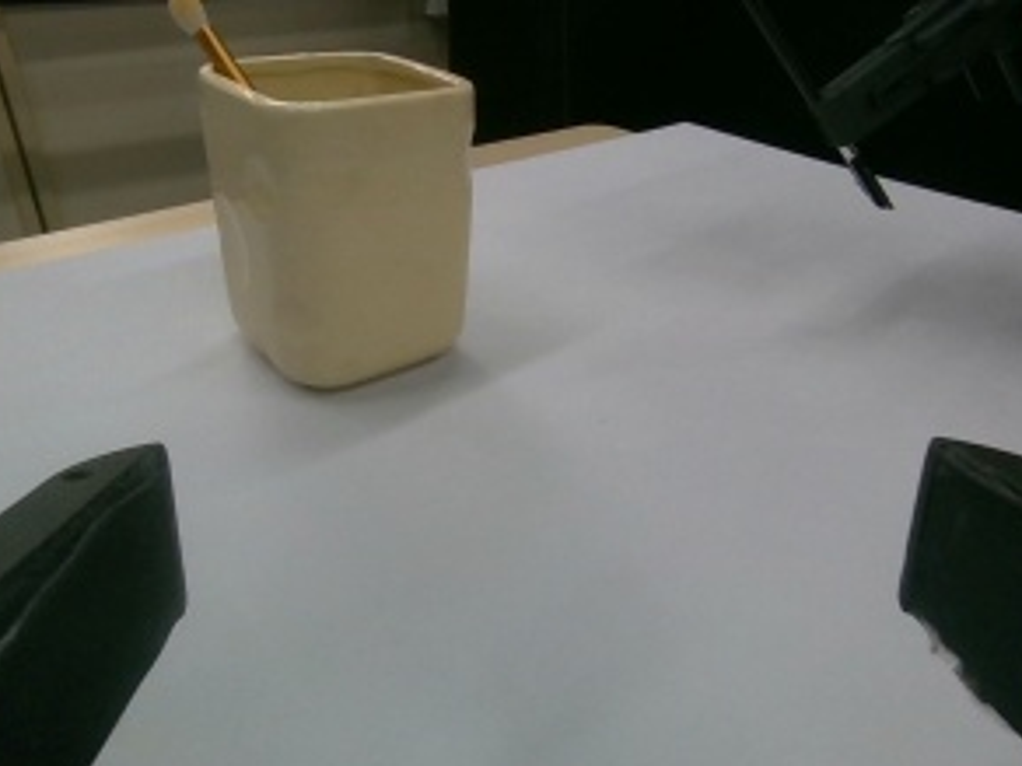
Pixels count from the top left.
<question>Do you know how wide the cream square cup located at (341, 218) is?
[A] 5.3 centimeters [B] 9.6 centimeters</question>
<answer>B</answer>
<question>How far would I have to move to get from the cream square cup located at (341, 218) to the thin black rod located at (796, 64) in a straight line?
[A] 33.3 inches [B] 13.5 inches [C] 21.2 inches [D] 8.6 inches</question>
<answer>D</answer>
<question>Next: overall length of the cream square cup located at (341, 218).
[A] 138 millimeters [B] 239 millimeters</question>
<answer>A</answer>
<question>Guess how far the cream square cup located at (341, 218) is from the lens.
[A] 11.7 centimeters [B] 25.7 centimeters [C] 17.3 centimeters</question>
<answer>B</answer>
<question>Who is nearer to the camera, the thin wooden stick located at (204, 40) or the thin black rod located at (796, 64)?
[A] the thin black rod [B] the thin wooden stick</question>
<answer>B</answer>
